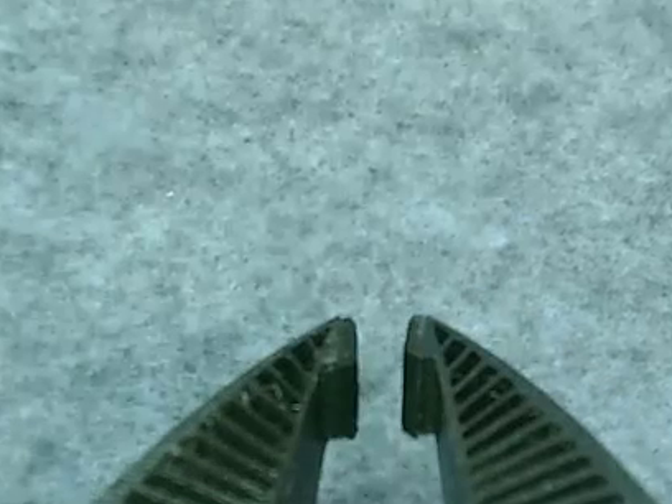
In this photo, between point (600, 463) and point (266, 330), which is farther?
point (266, 330)

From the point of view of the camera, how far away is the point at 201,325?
0.500 ft

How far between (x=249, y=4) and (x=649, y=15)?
0.284ft

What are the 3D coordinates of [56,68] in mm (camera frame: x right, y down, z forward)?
(-59, -39, 163)

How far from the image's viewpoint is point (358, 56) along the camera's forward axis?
157 millimetres

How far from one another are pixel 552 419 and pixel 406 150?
0.238 ft

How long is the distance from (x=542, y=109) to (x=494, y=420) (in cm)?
7.7

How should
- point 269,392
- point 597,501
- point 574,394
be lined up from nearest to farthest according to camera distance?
point 597,501, point 269,392, point 574,394

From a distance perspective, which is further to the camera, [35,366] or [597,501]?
[35,366]

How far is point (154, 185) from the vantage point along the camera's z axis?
158 millimetres

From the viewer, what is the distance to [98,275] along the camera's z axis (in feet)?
0.51

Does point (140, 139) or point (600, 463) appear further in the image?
point (140, 139)

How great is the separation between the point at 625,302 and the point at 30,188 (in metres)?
0.12

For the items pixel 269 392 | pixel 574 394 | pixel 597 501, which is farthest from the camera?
pixel 574 394

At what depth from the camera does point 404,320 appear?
0.15 metres

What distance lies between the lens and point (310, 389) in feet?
0.36

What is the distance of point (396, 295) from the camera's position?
0.15m

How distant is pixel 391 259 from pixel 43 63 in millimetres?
85

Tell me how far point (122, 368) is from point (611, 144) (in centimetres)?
10.8

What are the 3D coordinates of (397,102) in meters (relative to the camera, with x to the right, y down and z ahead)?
(0.013, -0.031, 0.155)

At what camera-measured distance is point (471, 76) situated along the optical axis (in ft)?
0.50

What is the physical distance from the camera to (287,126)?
0.16m

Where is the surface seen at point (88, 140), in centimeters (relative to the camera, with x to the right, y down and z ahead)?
(-5.1, -2.3, 16.0)
